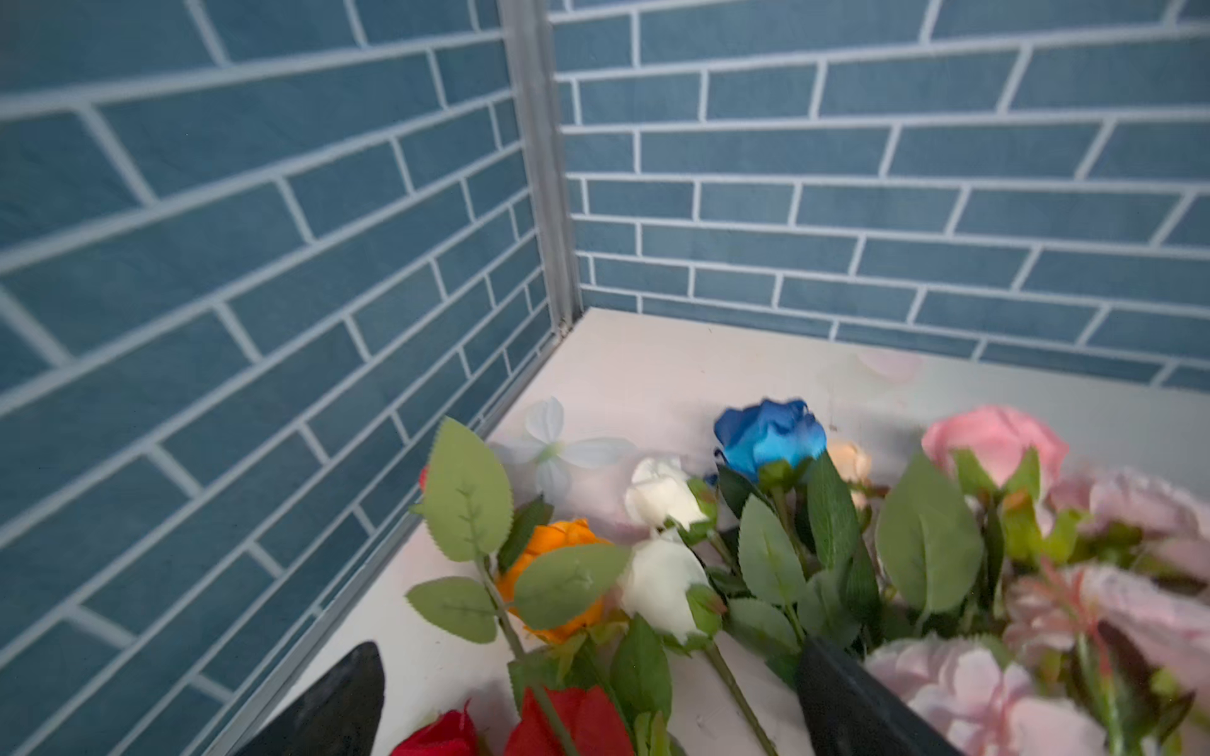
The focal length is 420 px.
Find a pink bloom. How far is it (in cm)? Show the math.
Pixel: (997, 431)
Opposite edges: (988, 474), (1003, 406)
Size in the image = sqrt((1003 - 988)^2 + (474 - 406)^2) = 70 px
True size ≈ 4.0 cm
Distance = focal length * true size / size in the image = 420 * 4.0 / 70 = 24.0 cm
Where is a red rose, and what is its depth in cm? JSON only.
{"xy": [590, 717], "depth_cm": 18.5}
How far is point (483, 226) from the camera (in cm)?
43.0
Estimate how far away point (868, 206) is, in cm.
38.0
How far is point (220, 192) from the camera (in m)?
0.225
